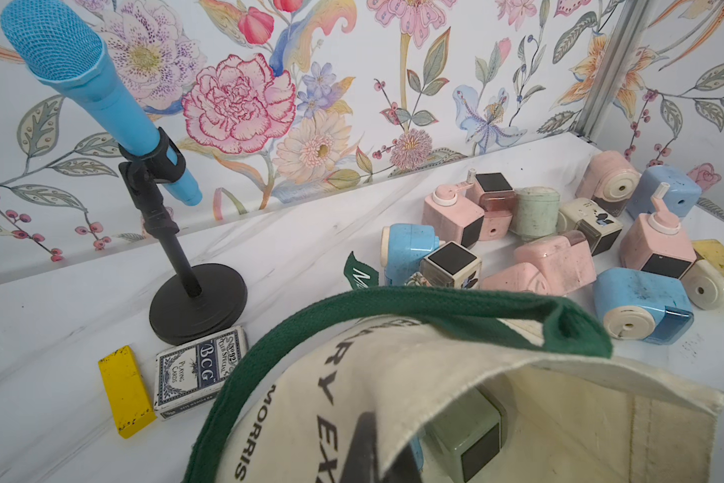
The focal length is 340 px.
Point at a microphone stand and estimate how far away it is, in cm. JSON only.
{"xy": [198, 303], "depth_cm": 40.4}
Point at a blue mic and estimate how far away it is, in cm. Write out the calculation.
Pixel: (62, 51)
Endpoints: (63, 94), (107, 52)
Apparent span = √((107 - 63)² + (94 - 52)²) = 61 px
Actual span ≈ 4.0 cm
Distance = focal length · actual span / apparent span = 340 · 4.0 / 61 = 22.3 cm
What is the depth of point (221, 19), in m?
0.41
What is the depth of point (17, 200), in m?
0.44
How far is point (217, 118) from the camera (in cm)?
47.1
